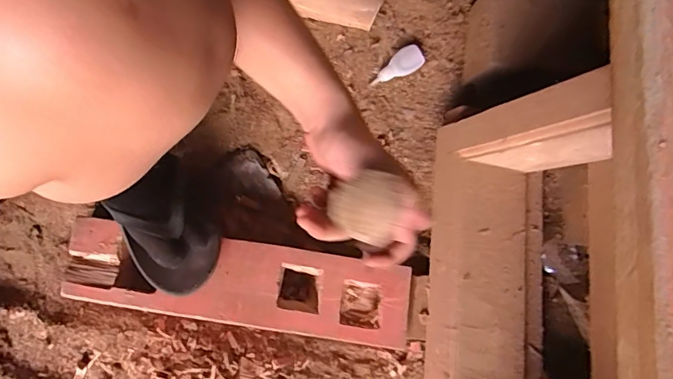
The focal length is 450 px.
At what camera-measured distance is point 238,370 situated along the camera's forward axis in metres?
0.554

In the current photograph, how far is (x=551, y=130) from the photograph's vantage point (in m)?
0.448

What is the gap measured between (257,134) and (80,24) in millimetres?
481

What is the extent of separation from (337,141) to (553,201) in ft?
1.355

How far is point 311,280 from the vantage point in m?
0.580

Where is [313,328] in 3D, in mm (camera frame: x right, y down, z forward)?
(-31, 162, 548)

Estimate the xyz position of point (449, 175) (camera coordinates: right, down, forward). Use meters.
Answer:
(0.131, -0.019, 0.573)

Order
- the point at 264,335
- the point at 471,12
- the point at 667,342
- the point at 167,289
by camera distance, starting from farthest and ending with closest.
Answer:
1. the point at 471,12
2. the point at 264,335
3. the point at 167,289
4. the point at 667,342

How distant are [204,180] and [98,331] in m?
0.230

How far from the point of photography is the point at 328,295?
55.5 centimetres

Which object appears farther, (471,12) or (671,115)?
(471,12)

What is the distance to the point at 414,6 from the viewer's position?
649mm

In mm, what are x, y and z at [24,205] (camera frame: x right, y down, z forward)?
(-417, 23, 555)

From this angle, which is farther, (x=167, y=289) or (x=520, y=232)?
(x=520, y=232)

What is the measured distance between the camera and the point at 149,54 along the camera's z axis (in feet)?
0.506

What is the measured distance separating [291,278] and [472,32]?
404 mm

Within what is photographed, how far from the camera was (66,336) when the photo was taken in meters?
0.538

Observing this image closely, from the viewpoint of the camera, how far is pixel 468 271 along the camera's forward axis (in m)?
0.554

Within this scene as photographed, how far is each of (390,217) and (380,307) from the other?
0.906 ft

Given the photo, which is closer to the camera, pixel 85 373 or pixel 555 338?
pixel 85 373

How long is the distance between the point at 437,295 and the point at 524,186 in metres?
0.172

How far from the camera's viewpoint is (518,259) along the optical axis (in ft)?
1.891

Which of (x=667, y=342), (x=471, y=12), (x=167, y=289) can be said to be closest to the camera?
(x=667, y=342)
